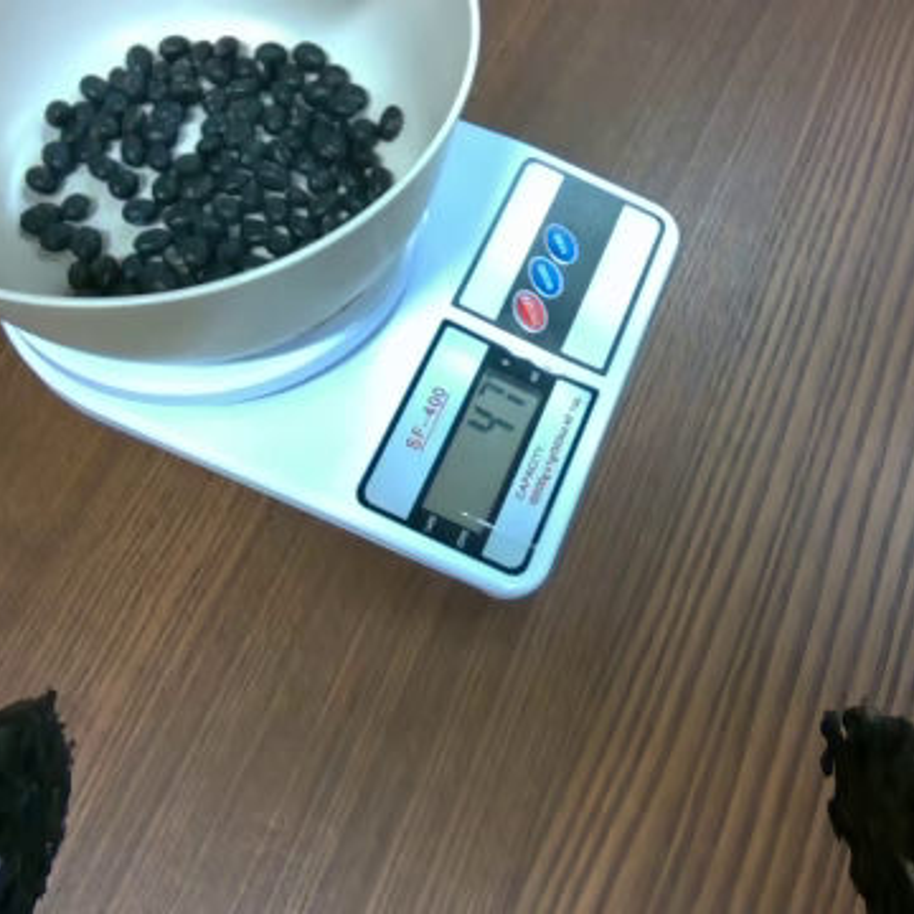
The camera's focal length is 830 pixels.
- the display at (486, 443) L-R distance from jaws: Right: 0.6 centimeters.
- tool tip to the scale at (420, 420): 16.8 centimeters.
- end effector to the display at (486, 443) axial: 16.3 centimeters.
